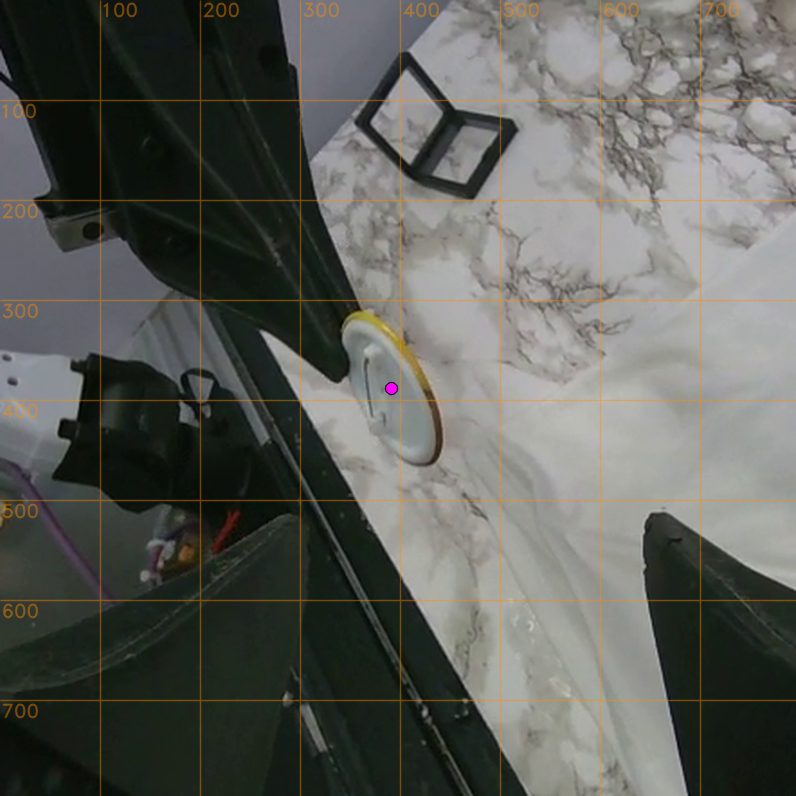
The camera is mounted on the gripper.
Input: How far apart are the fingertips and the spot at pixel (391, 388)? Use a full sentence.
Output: Measured at the fingertips, my distance to the spot at pixel (391, 388) is 1.9 inches.
